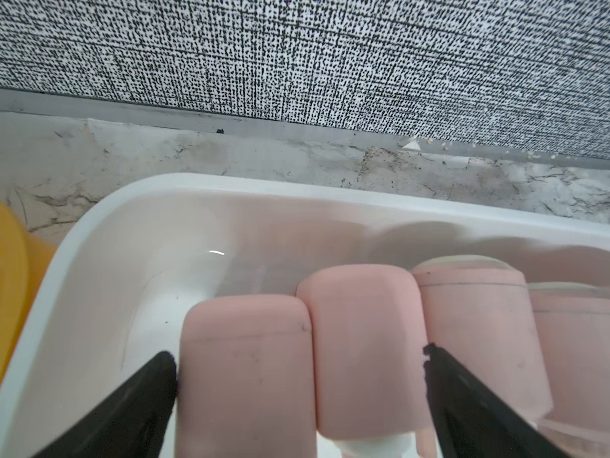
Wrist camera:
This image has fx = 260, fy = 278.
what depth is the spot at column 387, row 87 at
23.2 cm, roughly.
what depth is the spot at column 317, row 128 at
23.7 cm, roughly.
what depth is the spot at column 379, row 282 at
11.7 cm, roughly.
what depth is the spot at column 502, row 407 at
6.7 cm, roughly.
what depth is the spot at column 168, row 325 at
15.7 cm, roughly.
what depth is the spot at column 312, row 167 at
22.4 cm, roughly.
